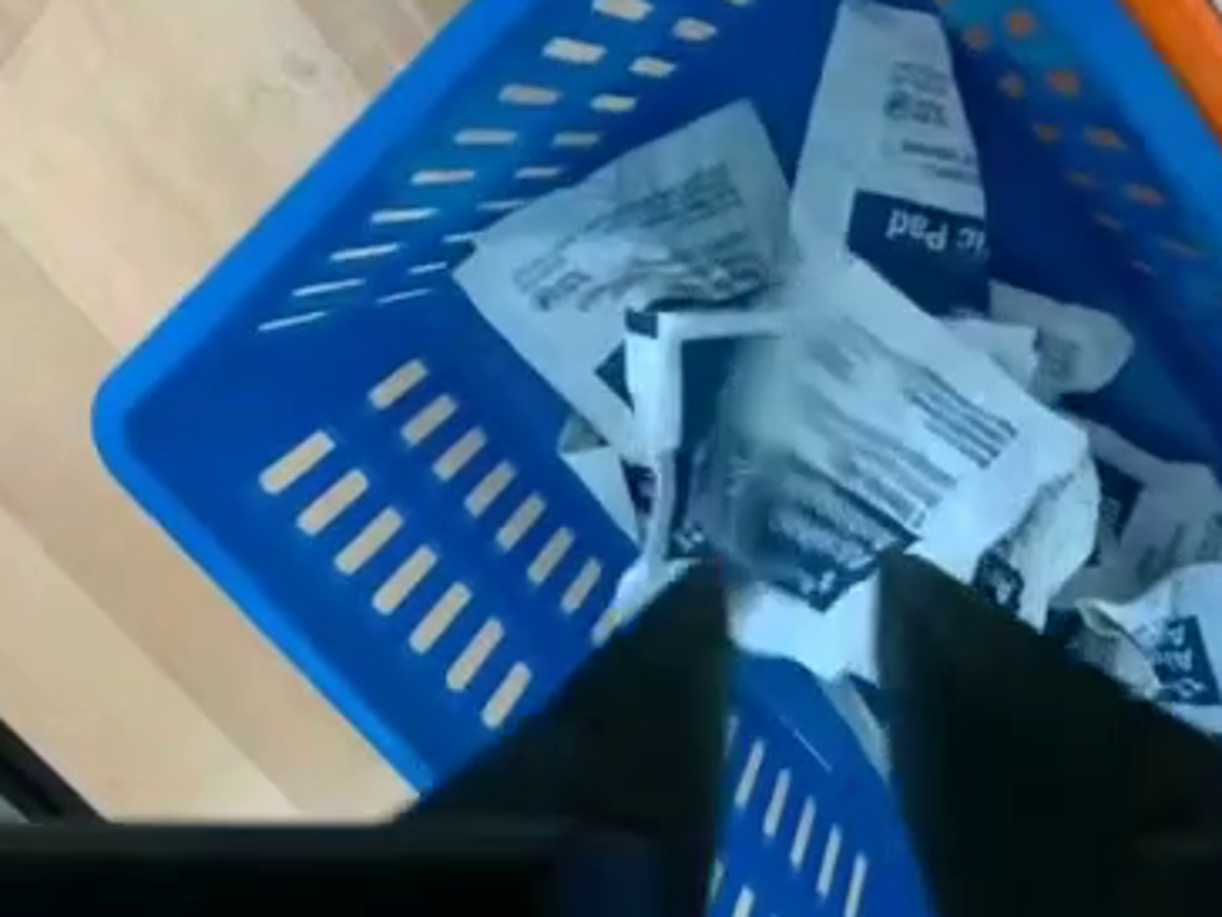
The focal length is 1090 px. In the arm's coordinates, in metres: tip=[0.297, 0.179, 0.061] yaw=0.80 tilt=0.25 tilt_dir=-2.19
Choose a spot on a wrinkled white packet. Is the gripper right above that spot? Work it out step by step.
Wrinkled white packet: at (874, 441)
Where the gripper would land: (833, 488)
Error right in the picture: about 0.004 m
Error up in the picture: about 0.006 m
Picture right, in the arm's axes = (cos(yaw), sin(yaw)) = (cos(0.80), sin(0.80)) = (0.697, 0.717)
Picture up, in the arm's axes = (-sin(yaw), cos(yaw)) = (-0.717, 0.697)
Move = error right * picture right + error up * picture up = 0.004 * (0.697, 0.717) + 0.006 * (-0.717, 0.697) = (-0.002, 0.007) m
New position = tip + move = (0.297, 0.179) + (-0.002, 0.007) = (0.295, 0.186) m
Length of the move = sqrt((-0.002)^2 + 0.007^2) = 0.007 m
Lined up (within 0.02 m)? 0.007 < 0.02, so yes
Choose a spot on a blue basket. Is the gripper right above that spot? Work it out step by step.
Blue basket: at (421, 408)
Where the gripper would land: (833, 488)
Error right in the picture: about -0.064 m
Error up in the picture: about -0.004 m
Picture right, in the arm's axes = (cos(yaw), sin(yaw)) = (cos(0.80), sin(0.80)) = (0.697, 0.717)
Picture up, in the arm's axes = (-sin(yaw), cos(yaw)) = (-0.717, 0.697)
Move = error right * picture right + error up * picture up = -0.064 * (0.697, 0.717) + (-0.004) * (-0.717, 0.697) = (-0.042, -0.049) m
New position = tip + move = (0.297, 0.179) + (-0.042, -0.049) = (0.255, 0.130) m
Length of the move = sqrt((-0.042)^2 + (-0.049)^2) = 0.065 m
Lined up (within 0.02 m)? 0.065 >= 0.02, so no
